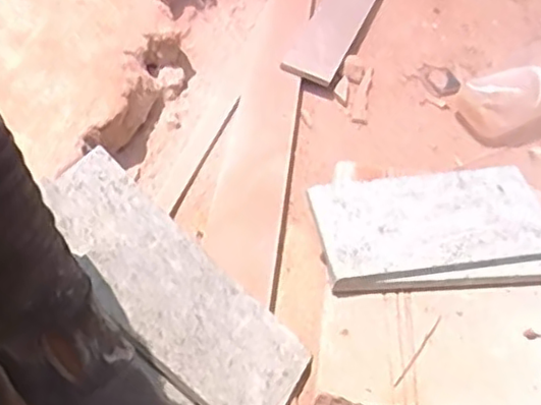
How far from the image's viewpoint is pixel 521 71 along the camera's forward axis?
77.1cm

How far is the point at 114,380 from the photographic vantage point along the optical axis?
383mm

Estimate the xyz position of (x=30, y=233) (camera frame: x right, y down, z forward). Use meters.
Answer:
(-0.130, 0.017, 0.371)

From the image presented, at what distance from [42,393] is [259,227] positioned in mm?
319

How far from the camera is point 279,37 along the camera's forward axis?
0.842 metres

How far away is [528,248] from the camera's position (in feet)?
1.861

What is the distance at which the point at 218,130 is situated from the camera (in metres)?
0.751

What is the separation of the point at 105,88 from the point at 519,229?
40.7 cm

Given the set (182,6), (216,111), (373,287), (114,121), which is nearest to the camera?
(373,287)

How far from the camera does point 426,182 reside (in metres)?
0.612

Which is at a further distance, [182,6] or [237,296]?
[182,6]

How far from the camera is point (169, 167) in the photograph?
2.344ft

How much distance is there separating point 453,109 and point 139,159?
36.6 cm

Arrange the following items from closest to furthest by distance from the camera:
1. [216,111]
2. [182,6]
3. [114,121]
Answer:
[114,121] < [216,111] < [182,6]

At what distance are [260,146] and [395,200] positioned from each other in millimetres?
192

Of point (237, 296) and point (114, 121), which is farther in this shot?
point (114, 121)

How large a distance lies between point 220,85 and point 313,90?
0.354 feet

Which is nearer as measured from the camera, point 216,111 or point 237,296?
point 237,296

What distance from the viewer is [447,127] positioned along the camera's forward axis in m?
0.794

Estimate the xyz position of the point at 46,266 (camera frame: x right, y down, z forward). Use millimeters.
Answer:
(-122, 35, 374)

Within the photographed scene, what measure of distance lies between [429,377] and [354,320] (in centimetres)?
7.2

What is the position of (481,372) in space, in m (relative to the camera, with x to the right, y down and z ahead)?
(0.160, 0.129, 0.520)

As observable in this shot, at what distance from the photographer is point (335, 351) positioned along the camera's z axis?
0.526 m
